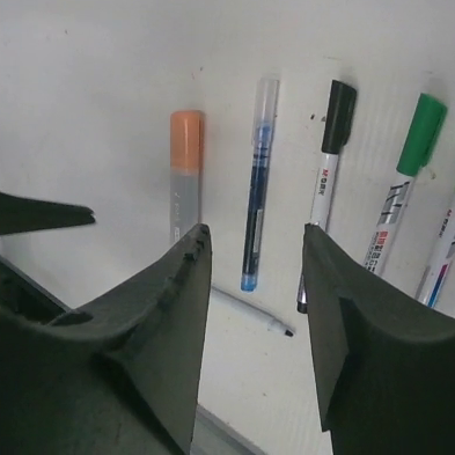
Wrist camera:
Prompt: Along the horizontal axis of the image, is the dark blue pen located at (266, 95) left or right of the orange cap located at (186, 124)?
Response: right

Prompt: To get the orange cap located at (186, 124) over to the white pen located at (342, 102), would it have to go right or left in the image?
Response: right

Prompt: Is the orange cap located at (186, 124) too wide for a 50 millimetres grip? Answer yes or no.
Response: no

